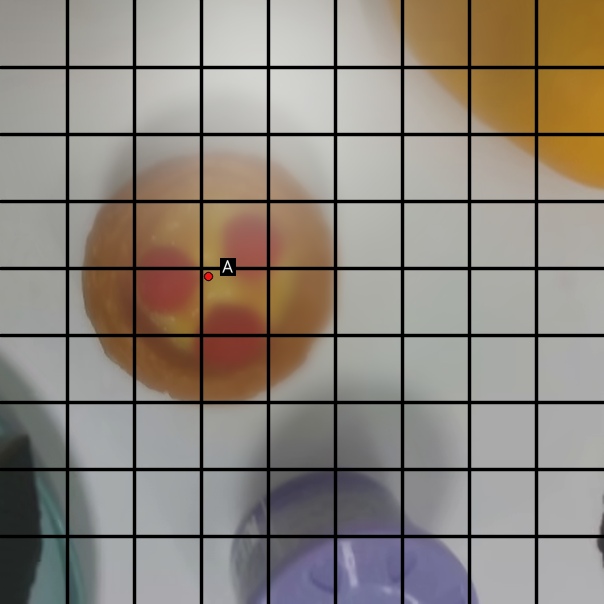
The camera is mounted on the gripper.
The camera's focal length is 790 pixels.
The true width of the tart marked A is 0.069 meters.
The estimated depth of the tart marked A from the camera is 0.217 meters.
